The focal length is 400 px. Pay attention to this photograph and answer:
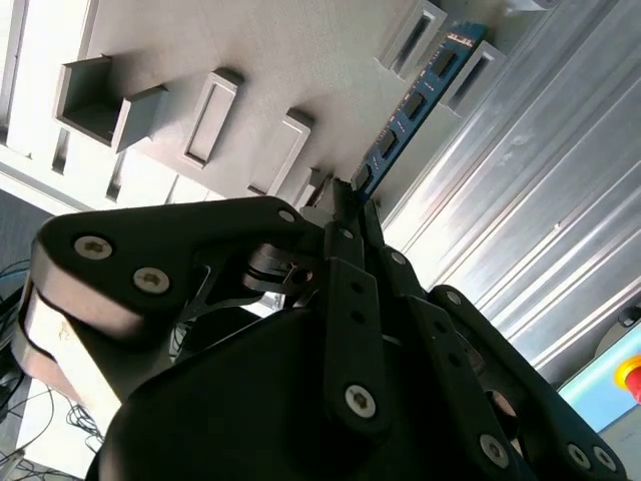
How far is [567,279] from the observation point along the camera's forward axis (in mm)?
286

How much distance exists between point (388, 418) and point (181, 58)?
22.7 centimetres

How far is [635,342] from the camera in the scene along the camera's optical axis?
26.5 cm

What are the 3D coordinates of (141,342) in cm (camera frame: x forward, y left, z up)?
(7.3, 3.3, -2.0)

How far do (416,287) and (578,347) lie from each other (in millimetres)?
273

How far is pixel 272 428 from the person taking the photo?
0.207ft

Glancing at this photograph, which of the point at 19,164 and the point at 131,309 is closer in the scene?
the point at 131,309

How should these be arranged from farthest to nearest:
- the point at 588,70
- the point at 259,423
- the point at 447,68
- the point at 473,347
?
the point at 588,70
the point at 447,68
the point at 473,347
the point at 259,423

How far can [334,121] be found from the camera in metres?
0.238

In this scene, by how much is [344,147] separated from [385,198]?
43 millimetres

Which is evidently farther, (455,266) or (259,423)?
(455,266)

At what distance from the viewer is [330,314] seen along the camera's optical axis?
83mm

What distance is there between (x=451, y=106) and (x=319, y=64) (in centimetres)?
7.6

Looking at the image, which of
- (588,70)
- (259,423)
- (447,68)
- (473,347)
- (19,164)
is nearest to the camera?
(259,423)

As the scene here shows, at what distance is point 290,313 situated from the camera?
89 millimetres

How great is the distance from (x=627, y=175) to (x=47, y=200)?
398mm

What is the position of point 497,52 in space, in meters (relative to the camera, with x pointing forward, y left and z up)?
(0.191, -0.087, 0.090)

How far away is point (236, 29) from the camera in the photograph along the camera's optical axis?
0.217m

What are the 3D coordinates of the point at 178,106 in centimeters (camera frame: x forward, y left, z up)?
(24.1, 8.6, 8.0)

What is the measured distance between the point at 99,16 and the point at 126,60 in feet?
0.082

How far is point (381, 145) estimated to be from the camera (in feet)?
0.543

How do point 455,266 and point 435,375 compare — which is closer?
point 435,375

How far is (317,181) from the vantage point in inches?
9.71
